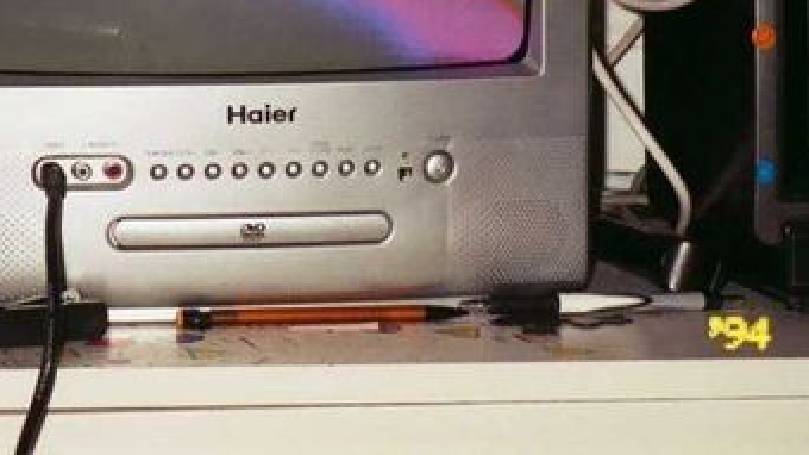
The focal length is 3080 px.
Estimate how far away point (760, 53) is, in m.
1.421
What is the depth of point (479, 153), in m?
1.438
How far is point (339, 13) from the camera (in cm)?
144.0
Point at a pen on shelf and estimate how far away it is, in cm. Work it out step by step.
Pixel: (310, 315)
Endpoints: (177, 318), (465, 310)
Apparent span = √((465 − 177)² + (318 − 310)²) = 288 px
Actual span ≈ 13.5 cm
Distance from the camera = focal length × actual span ÷ apparent span = 3080 × 13.5 ÷ 288 = 144.4 cm
